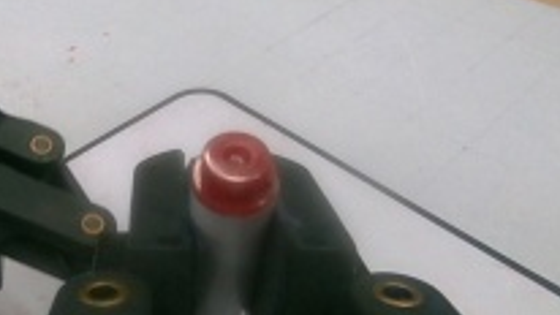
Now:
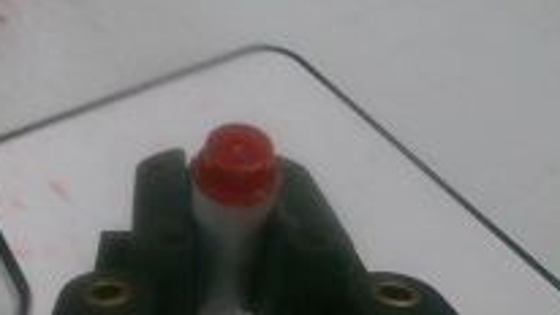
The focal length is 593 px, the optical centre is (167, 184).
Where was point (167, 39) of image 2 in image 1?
[101, 101]
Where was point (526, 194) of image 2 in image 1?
[446, 174]
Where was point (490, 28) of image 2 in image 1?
[391, 34]
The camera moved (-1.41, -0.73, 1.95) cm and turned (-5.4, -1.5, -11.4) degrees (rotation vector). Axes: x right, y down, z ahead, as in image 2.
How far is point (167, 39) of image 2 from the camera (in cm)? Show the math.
In image 1: (101, 101)
Lens distortion: small
Without the rotation = (101, 101) rotated by (5.4, 1.5, 11.4) degrees = (139, 34)
Shift in x = 139 - 167 = -28 px
Pixels from centre = 139 - 167 = -28 px
Depth = (focal length * move right - pixels from centre * move ahead) / shift = (593 * (-1.41) - (-28) * 1.95) / (-28) = (-836.13 - (-54.6)) / (-28) = -781.53 / (-28) = 27.9 cm
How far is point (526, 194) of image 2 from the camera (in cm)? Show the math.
In image 1: (446, 174)
Lens distortion: small
Without the rotation = (446, 174) rotated by (5.4, 1.5, 11.4) degrees = (468, 176)
Shift in x = 468 - 526 = -58 px
Pixels from centre = 468 - 167 = 301 px
Depth = (focal length * move right - pixels from centre * move ahead) / shift = (593 * (-1.41) - 301 * 1.95) / (-58) = (-836.13 - 586.95) / (-58) = -1423.08 / (-58) = 24.5 cm
